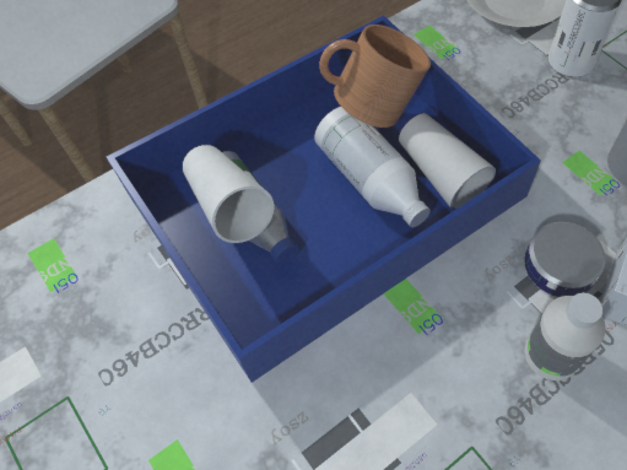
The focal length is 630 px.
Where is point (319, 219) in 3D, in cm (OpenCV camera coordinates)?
(0.8, -1.9, 77.4)

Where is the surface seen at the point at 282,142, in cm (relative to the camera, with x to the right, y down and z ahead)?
(-3.9, -12.1, 83.7)

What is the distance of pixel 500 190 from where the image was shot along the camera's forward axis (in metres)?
0.70

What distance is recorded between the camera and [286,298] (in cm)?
72.3

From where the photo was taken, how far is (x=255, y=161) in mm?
825

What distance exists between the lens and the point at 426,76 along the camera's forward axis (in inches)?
32.17

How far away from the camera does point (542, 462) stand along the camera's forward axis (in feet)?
2.02

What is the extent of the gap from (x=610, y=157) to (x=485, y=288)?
0.808 ft

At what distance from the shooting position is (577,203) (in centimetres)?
76.1

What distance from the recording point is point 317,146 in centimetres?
83.0

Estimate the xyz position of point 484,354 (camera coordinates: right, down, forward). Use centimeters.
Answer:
(18.5, 12.9, 67.5)

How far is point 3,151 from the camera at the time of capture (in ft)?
6.41

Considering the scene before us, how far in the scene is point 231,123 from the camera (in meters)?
0.82

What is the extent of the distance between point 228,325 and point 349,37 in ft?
1.32
